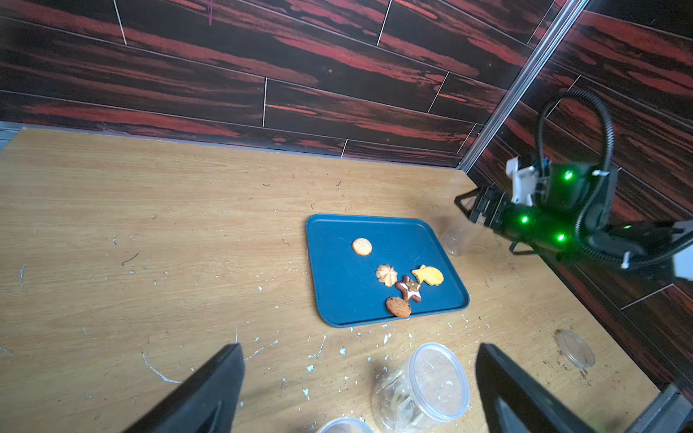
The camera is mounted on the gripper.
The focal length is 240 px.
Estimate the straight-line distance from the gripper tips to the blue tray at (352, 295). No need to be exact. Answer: 32 cm
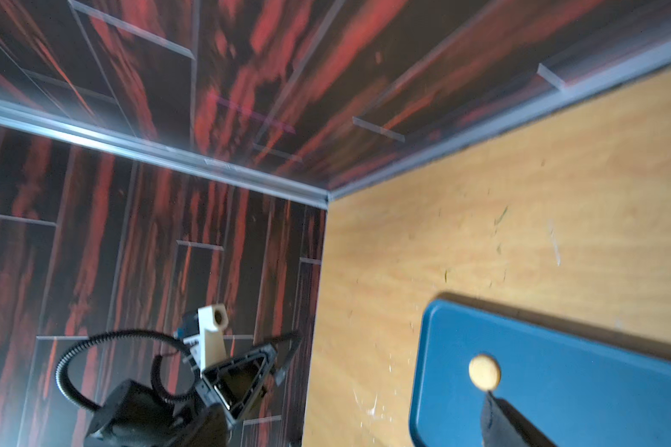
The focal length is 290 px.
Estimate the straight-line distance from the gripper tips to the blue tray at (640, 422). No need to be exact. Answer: 30 cm
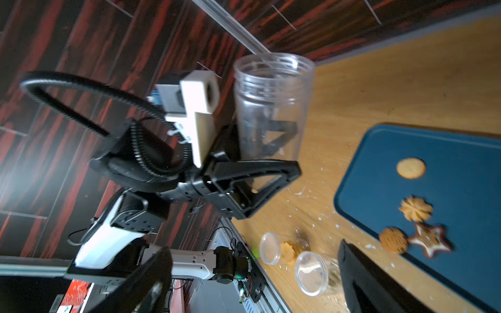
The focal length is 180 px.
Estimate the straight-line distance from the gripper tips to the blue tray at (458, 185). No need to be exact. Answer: 39 cm
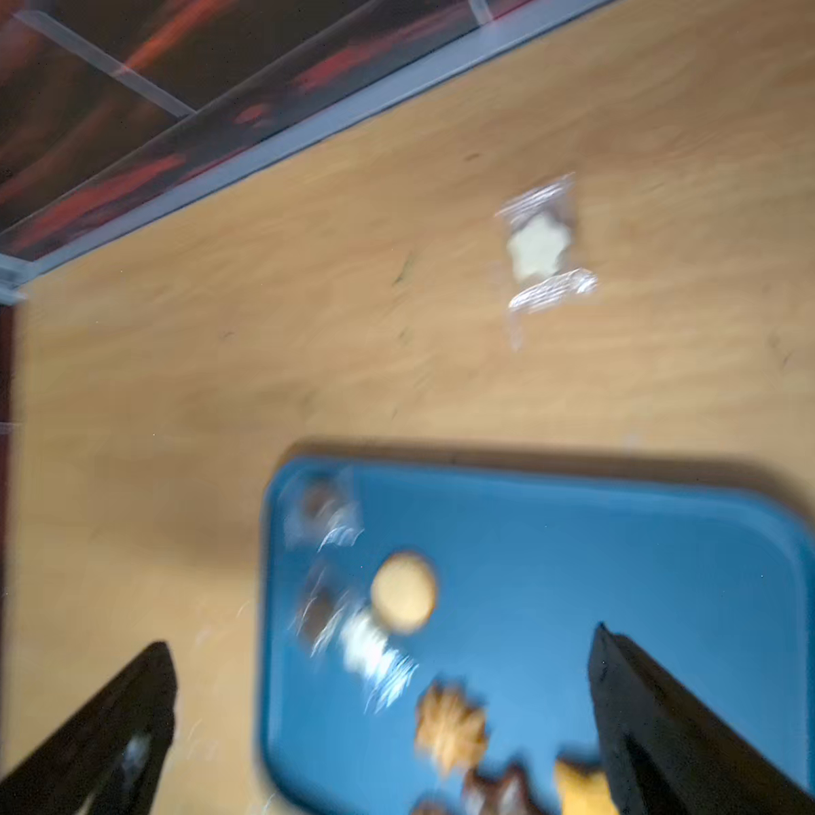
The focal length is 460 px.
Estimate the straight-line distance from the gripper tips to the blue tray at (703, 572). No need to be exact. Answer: 18 cm
